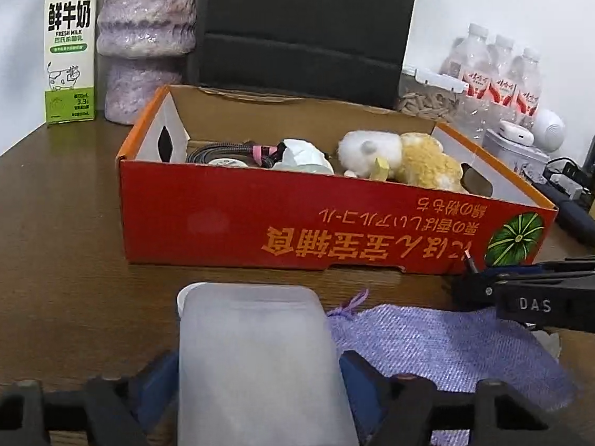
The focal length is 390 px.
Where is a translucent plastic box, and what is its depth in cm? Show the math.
Position in the image: (259, 373)
Edges: (178, 377), (342, 378)
Apparent size = √((342 - 178)² + (378 - 377)²) = 164 px
Actual size ≈ 5.5 cm
Depth = focal length × actual size / apparent size = 390 × 5.5 / 164 = 13.1 cm
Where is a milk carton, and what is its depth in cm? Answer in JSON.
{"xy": [71, 47], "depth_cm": 41.2}
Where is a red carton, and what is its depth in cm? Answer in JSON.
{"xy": [291, 226], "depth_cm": 23.0}
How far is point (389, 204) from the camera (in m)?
0.23
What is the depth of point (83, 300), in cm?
20.9
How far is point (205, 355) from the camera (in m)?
0.13
